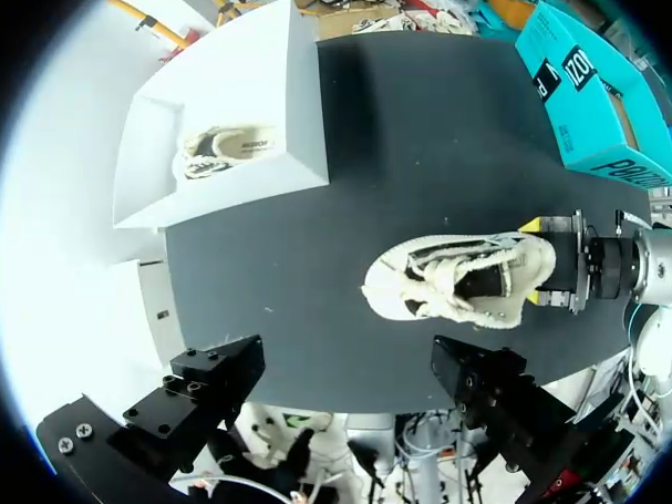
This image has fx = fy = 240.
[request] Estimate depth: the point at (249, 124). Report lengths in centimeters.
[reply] Roughly 30.4 cm from the viewpoint.
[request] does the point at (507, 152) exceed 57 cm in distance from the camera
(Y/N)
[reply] N
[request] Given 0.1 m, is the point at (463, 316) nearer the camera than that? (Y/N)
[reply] N
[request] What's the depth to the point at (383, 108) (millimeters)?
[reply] Roughly 295 mm.
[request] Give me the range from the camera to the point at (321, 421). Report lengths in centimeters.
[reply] Depth: 114.0 cm.
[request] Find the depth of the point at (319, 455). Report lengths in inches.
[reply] Maybe 47.8 in.
